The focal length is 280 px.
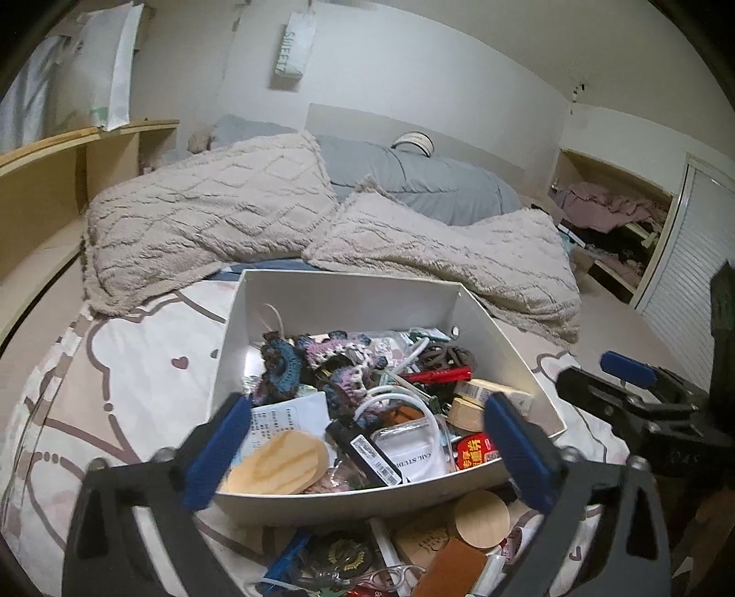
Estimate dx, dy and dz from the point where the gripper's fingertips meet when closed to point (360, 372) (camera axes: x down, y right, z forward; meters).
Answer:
(0.015, -0.004, 0.113)

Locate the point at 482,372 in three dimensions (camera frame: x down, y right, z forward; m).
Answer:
(0.075, 0.155, 0.346)

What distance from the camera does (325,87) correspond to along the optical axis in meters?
0.853

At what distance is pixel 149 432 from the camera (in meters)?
0.212

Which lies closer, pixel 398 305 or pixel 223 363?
pixel 223 363

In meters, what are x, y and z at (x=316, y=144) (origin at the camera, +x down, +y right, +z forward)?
(-0.507, -0.143, 0.721)

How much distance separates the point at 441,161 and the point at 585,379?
100.2 centimetres

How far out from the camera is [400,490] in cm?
15.5

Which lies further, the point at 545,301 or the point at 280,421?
the point at 545,301

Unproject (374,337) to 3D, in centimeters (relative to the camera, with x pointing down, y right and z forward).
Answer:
(2.9, 1.2, 36.5)

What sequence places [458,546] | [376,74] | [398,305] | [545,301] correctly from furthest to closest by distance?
1. [376,74]
2. [545,301]
3. [398,305]
4. [458,546]

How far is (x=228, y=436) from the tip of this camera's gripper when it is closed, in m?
0.067

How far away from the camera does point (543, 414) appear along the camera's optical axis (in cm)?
23.6

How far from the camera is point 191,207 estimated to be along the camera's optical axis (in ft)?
1.500

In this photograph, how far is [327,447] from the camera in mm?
204

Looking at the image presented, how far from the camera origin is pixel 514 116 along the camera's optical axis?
103.2 cm

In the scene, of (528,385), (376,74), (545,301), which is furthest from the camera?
(376,74)

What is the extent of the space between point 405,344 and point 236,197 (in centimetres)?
47.7

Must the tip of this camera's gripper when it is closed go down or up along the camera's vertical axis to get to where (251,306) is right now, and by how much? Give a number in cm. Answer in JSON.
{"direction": "up", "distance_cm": 4.6}

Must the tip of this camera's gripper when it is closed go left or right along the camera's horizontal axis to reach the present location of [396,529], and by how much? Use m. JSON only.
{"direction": "right", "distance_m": 0.030}

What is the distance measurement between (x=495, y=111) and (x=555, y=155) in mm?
523

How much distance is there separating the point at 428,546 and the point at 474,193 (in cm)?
102.6

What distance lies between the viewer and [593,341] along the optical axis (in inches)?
23.52

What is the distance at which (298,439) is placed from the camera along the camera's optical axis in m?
0.185

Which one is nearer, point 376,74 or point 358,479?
point 358,479

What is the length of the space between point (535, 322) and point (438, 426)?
450 mm

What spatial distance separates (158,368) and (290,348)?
0.614ft
